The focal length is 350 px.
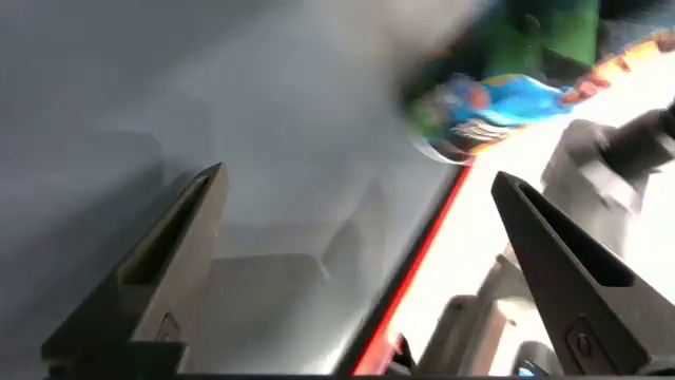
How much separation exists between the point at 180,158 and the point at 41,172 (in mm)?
49

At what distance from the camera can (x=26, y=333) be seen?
0.375ft

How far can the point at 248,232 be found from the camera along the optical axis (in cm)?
15.3

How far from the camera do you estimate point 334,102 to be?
193 mm

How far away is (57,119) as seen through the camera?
137 millimetres

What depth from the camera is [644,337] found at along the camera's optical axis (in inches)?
2.56

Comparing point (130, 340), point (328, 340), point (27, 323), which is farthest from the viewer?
point (328, 340)

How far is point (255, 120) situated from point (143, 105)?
0.049 m

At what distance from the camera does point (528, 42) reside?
140 mm

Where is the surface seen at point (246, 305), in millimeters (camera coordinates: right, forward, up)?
(-37, 143, -46)

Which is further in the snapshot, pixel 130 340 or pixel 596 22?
pixel 596 22

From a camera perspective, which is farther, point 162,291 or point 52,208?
point 52,208

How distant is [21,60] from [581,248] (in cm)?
21.0

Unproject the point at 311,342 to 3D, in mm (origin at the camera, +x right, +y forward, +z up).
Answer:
(-11, 149, -65)

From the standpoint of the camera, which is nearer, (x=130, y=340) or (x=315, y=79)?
(x=130, y=340)

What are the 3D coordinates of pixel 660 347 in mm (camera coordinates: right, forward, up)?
(60, 63, -29)

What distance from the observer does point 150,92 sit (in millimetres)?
155

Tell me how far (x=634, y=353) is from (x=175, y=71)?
0.188 metres

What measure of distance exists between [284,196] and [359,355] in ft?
0.264

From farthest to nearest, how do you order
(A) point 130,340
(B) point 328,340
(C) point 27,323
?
(B) point 328,340 → (C) point 27,323 → (A) point 130,340

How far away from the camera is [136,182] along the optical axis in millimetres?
142

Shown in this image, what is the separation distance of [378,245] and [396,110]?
85 millimetres

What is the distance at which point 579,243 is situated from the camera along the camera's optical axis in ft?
0.297
